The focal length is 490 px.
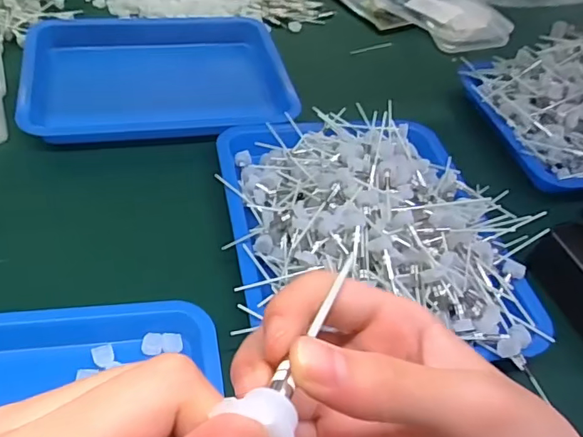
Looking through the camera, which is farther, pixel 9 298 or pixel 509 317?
pixel 9 298

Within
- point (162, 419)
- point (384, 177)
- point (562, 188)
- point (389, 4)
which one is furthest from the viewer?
point (389, 4)

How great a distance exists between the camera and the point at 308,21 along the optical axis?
2.873 ft

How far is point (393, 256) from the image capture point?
0.425 m

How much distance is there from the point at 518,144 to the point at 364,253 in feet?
1.042

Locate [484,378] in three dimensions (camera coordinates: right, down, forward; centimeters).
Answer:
(5.4, 4.6, 13.9)

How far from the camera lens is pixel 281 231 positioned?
0.466m

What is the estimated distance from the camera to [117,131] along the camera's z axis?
60.7 centimetres

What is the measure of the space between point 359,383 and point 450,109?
668mm

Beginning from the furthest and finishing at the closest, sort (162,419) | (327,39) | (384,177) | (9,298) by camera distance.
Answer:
(327,39)
(9,298)
(384,177)
(162,419)

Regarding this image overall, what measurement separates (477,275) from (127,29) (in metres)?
0.595

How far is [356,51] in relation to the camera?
817mm

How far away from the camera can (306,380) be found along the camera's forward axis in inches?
4.54

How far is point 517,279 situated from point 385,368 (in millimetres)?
393

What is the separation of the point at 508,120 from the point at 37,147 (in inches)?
22.94

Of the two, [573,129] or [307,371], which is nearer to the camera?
[307,371]

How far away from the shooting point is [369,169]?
49.3cm

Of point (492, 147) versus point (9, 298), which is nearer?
point (9, 298)

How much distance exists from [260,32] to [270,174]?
31.8cm

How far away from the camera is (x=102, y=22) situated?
74.1cm

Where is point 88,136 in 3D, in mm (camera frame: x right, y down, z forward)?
(-246, -96, 598)

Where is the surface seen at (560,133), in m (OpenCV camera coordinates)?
(0.315, -0.094, 0.637)

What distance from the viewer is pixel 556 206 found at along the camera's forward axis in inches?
24.42
